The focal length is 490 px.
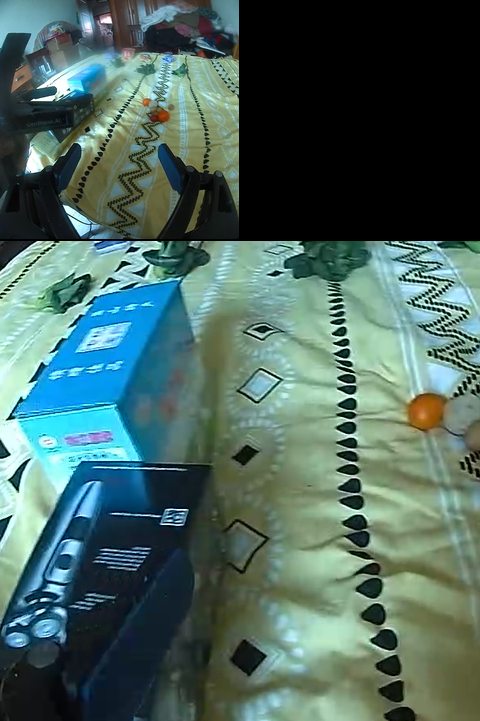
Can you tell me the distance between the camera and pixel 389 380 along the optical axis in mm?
469

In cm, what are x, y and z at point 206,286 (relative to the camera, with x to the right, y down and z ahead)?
(-6.1, -28.7, 70.8)

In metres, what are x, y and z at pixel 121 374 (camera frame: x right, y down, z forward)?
(-0.078, -0.065, 0.306)

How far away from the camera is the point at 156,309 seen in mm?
362

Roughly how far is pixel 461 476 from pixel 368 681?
7.32 inches

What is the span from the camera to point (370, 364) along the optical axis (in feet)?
1.60

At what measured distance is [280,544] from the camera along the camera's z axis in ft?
1.16

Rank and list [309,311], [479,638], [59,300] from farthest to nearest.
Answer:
[59,300] > [309,311] > [479,638]

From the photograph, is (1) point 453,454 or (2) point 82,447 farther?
(1) point 453,454

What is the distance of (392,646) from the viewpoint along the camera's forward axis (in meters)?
0.28

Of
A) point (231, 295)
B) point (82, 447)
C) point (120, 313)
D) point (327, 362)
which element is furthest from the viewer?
point (231, 295)

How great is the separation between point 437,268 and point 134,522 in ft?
1.87

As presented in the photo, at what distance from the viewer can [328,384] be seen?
47.0cm

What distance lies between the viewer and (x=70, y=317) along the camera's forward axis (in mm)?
749

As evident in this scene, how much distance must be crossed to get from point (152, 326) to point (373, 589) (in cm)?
23.9

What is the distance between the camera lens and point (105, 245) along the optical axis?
0.95 m

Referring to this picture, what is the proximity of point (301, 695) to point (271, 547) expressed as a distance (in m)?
0.11

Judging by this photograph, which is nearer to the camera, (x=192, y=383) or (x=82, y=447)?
(x=82, y=447)

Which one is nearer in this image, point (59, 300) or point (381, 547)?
point (381, 547)

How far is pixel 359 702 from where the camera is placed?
0.877 ft

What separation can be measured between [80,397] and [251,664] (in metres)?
0.20

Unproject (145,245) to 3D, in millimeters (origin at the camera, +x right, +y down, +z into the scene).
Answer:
(-217, -463, 920)

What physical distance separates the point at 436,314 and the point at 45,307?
0.67 meters
